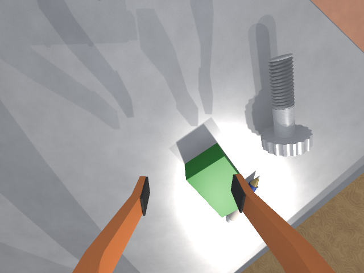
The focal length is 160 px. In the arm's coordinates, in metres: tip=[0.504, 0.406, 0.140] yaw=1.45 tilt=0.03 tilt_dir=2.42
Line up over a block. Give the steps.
Block: at (213, 178)
Spot straight below the gripper: (186, 153)
Gap right in the picture ≈ 0.029 m
Gap up in the picture ≈ -0.016 m
Picture right, in the arm's axes = (cos(yaw), sin(yaw)) = (cos(1.45), sin(1.45)) = (0.121, 0.993)
Picture up, in the arm's axes = (-sin(yaw), cos(yaw)) = (-0.993, 0.121)
Move = gap right × picture right + gap up × picture up = 0.029 × (0.121, 0.993) + (-0.016) × (-0.993, 0.121) = (0.019, 0.027) m
Goal = tip + move = (0.504, 0.406) + (0.019, 0.027) = (0.523, 0.433) m
Length of the move = √(0.019² + 0.027²) = 0.033 m
Lined up already (within 0.02 m)? 0.033 ≥ 0.02, so no
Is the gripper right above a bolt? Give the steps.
Bolt: at (284, 113)
Spot straight below the gripper: (186, 153)
Gap right in the picture ≈ 0.094 m
Gap up in the picture ≈ 0.061 m
Picture right, in the arm's axes = (cos(yaw), sin(yaw)) = (cos(1.45), sin(1.45)) = (0.121, 0.993)
Picture up, in the arm's axes = (-sin(yaw), cos(yaw)) = (-0.993, 0.121)
Move = gap right × picture right + gap up × picture up = 0.094 × (0.121, 0.993) + 0.061 × (-0.993, 0.121) = (-0.049, 0.101) m
Goal = tip + move = (0.504, 0.406) + (-0.049, 0.101) = (0.455, 0.507) m
Length of the move = √((-0.049)² + 0.101²) = 0.112 m
Lined up (within 0.02 m)? 0.112 ≥ 0.02, so no
